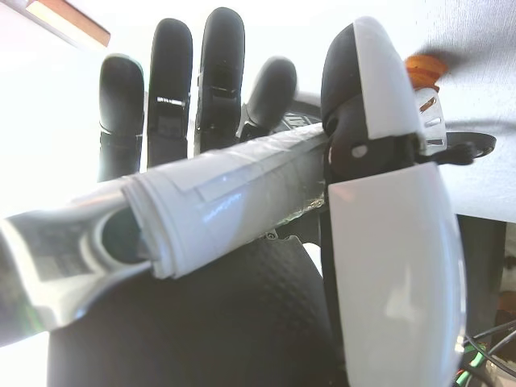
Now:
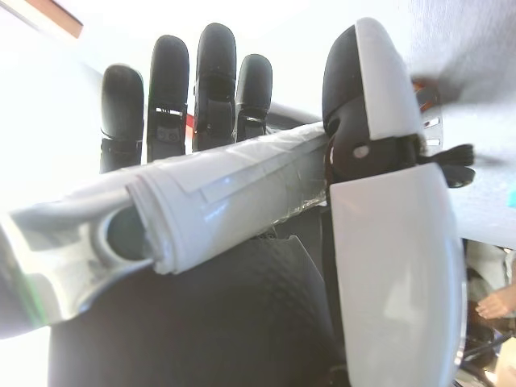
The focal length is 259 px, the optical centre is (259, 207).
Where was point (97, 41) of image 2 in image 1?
[122, 48]
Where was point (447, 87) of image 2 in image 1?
[452, 52]
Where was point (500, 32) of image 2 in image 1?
out of view
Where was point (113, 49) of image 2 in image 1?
[137, 54]
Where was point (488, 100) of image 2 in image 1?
[496, 60]
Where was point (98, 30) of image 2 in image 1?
[123, 37]
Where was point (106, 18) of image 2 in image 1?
[129, 25]
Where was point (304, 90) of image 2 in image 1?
[314, 73]
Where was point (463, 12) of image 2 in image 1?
out of view
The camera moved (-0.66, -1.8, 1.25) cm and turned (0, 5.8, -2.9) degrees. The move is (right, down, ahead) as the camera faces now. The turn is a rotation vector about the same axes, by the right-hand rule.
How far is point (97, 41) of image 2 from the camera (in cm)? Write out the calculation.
Match in image 1: (122, 48)
Lens distortion: too large to triangulate
Depth ≈ 24.1 cm
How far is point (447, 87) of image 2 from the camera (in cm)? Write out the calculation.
Match in image 1: (452, 52)
Lens distortion: too large to triangulate
Depth ≈ 15.8 cm
